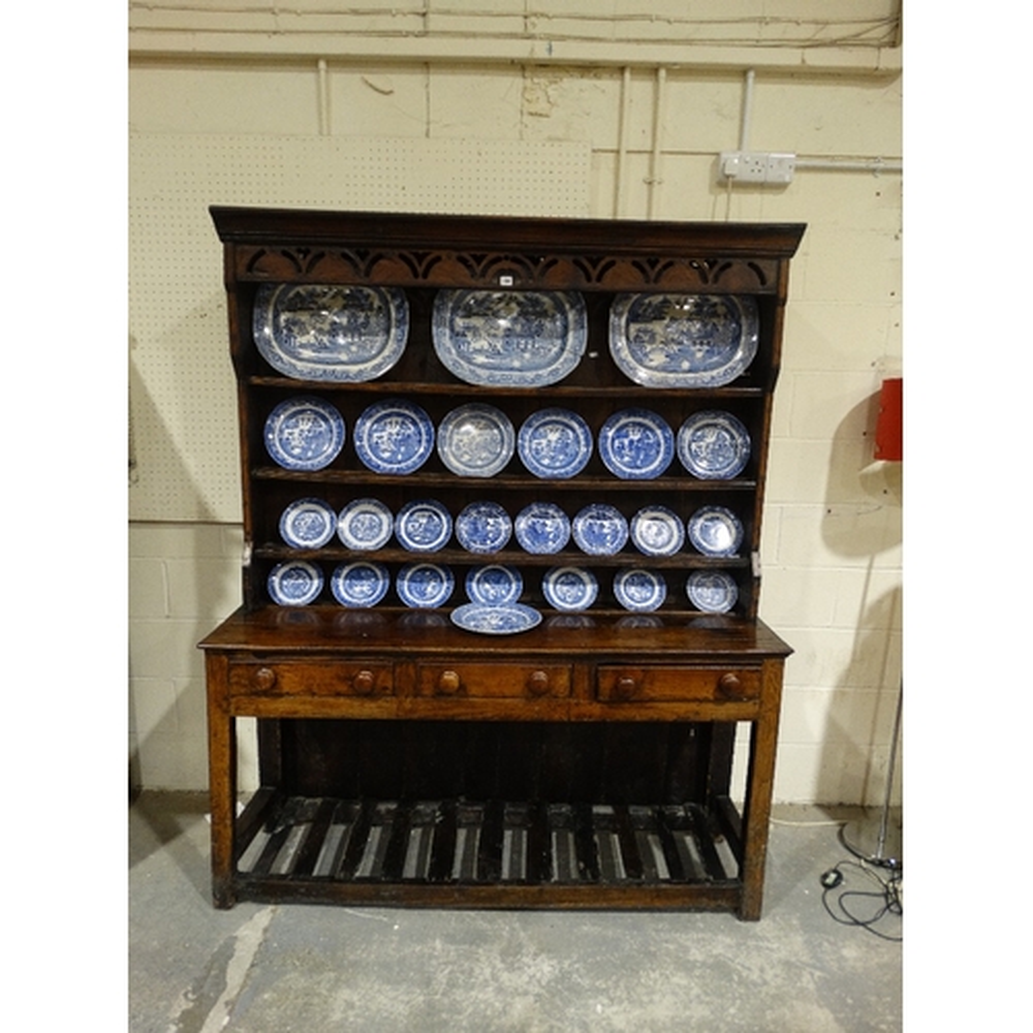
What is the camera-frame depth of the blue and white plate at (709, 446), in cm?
220.7
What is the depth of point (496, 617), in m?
2.085
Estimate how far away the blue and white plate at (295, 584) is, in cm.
223.4
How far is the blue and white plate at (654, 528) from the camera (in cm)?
225.4
